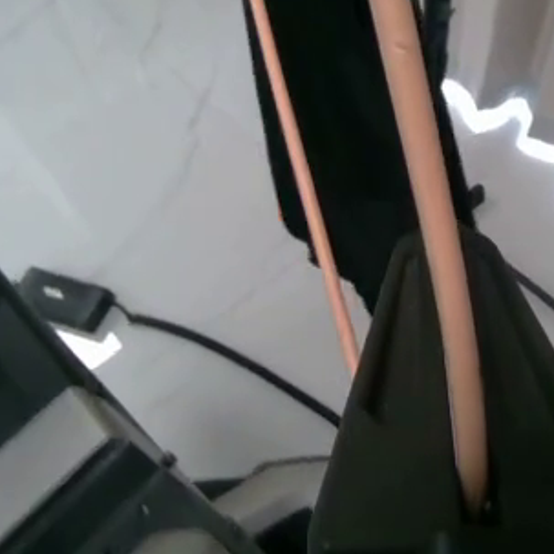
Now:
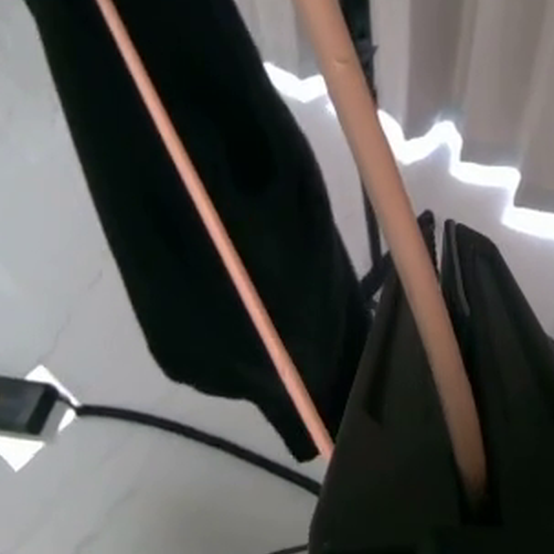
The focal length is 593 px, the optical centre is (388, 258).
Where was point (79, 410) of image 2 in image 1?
[132, 318]
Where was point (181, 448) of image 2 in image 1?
[219, 366]
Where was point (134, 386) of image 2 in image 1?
[184, 303]
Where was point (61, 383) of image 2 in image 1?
[117, 292]
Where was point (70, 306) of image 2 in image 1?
[136, 225]
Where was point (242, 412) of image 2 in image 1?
[277, 341]
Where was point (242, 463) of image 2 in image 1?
[272, 388]
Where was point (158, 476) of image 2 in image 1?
[195, 387]
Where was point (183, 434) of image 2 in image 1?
[223, 354]
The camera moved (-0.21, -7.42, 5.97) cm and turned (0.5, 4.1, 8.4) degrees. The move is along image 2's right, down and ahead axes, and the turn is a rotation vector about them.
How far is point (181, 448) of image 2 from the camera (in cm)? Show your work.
Match in image 1: (219, 366)
Lens distortion: small
Corrected for the turn = (219, 366) rotated by (-0.5, -4.1, -8.4) degrees = (190, 401)
Parallax in y = 401 - 448 = -47 px
Pixels from centre = 401 - 258 = 143 px
Depth = (focal length * move down - pixels from centre * move ahead) / parallax = (593 * (-7.42) - 143 * 5.97) / (-47) = (-4400.06 - 853.71) / (-47) = -5253.77 / (-47) = 111.8 cm
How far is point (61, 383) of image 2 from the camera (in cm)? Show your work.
Match in image 1: (117, 292)
Lens distortion: small
Corrected for the turn = (117, 292) rotated by (-0.5, -4.1, -8.4) degrees = (72, 342)
Parallax in y = 342 - 383 = -41 px
Pixels from centre = 342 - 258 = 84 px
Depth = (focal length * move down - pixels from centre * move ahead) / parallax = (593 * (-7.42) - 84 * 5.97) / (-41) = (-4400.06 - 501.48) / (-41) = -4901.54 / (-41) = 119.5 cm
